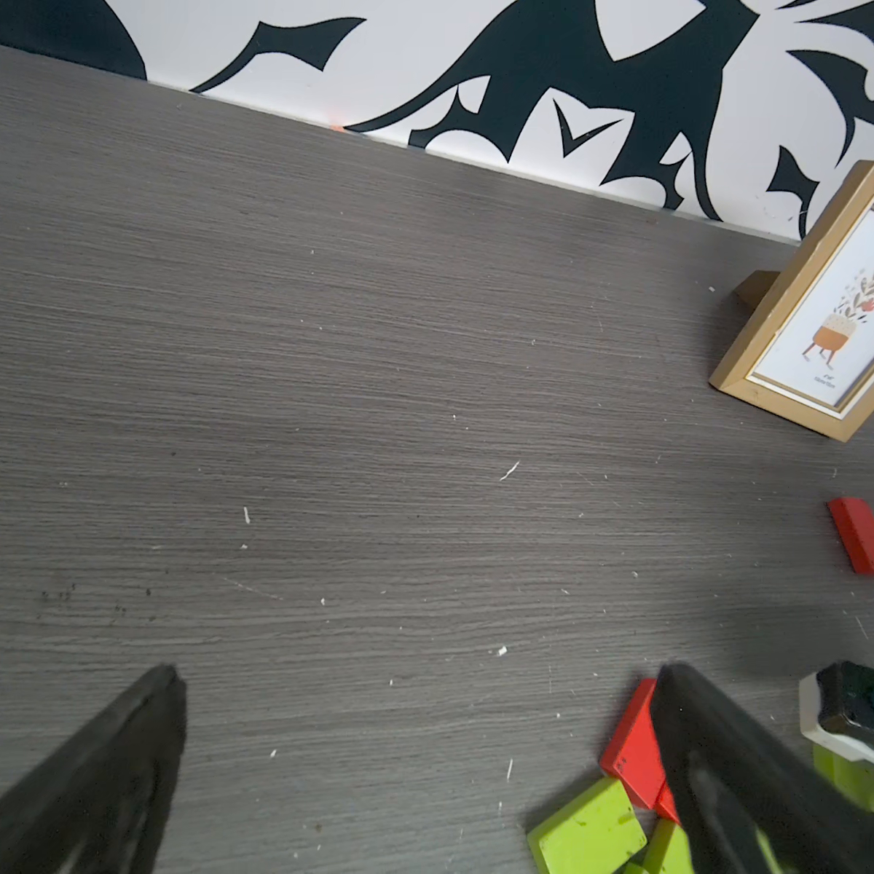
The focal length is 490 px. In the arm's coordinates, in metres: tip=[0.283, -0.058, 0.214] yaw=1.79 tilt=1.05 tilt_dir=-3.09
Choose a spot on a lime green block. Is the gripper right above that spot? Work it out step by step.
Lime green block: at (589, 835)
Spot straight below the gripper: (309, 725)
Offset right in the image ≈ 0.150 m
Offset up in the image ≈ -0.047 m
Image right, in the arm's axes = (cos(yaw), sin(yaw)) = (cos(1.79), sin(1.79)) = (-0.217, 0.976)
Image up, in the arm's axes = (-sin(yaw), cos(yaw)) = (-0.976, -0.217)
Move = offset right · image right + offset up · image up = 0.150 · (-0.217, 0.976) + (-0.047) · (-0.976, -0.217) = (0.013, 0.157) m
New position = tip + move = (0.283, -0.058) + (0.013, 0.157) = (0.296, 0.099) m
Length of the move = √(0.013² + 0.157²) = 0.158 m
Lined up (within 0.02 m)? 0.158 ≥ 0.02, so no
